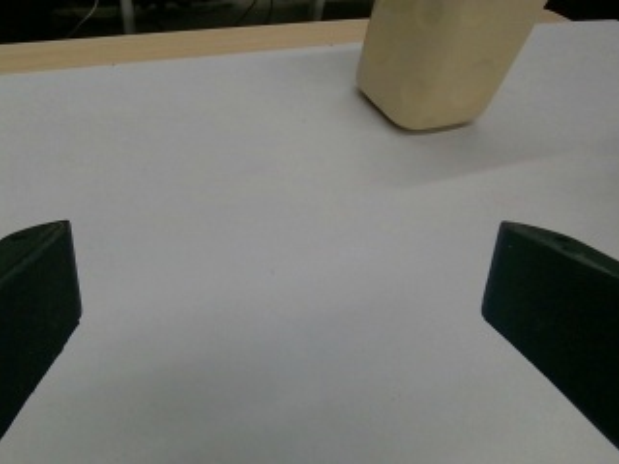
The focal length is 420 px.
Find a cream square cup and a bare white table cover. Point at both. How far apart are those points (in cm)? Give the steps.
Cream square cup: at (436, 58), depth ~ 26.6 cm
Bare white table cover: at (231, 194), depth ~ 24.8 cm
Offset across the image ~ 15.6 cm
Depth offset = 26.6 - 24.8 = 1.8 cm
Straight-line distance = sqrt(offset across the image**2 + depth offset**2) = sqrt(15.6**2 + 1.8**2) = 15.7 cm
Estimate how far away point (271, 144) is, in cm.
28.5
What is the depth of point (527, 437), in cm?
16.9
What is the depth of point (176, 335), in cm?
18.6
